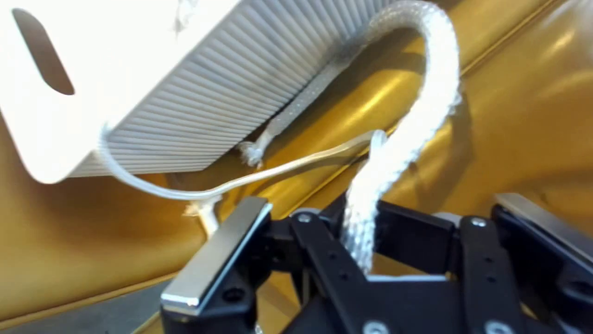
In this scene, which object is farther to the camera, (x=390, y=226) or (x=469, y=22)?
(x=469, y=22)

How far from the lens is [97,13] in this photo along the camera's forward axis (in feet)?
1.21

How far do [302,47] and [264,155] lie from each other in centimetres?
13.1

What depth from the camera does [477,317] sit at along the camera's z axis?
73 mm

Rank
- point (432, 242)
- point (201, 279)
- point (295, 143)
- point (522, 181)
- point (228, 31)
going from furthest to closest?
point (295, 143) > point (522, 181) > point (228, 31) > point (432, 242) > point (201, 279)

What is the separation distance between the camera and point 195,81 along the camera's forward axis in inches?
8.10

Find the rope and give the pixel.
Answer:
(440, 61)

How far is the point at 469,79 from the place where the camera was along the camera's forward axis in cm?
28.2

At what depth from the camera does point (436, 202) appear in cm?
29.1

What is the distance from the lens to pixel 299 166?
32.8 cm

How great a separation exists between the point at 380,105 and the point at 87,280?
266 mm

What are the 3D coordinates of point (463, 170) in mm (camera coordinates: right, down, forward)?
(141, 2, 284)

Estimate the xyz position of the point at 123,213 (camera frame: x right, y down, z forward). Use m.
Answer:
(-0.146, 0.039, 0.289)

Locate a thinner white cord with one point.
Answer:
[260, 175]

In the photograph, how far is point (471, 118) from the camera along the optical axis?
0.28m

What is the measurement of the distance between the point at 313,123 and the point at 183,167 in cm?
12.7

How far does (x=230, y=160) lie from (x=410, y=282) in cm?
28.4

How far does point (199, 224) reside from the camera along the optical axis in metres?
0.32

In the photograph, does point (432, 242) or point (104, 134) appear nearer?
point (432, 242)
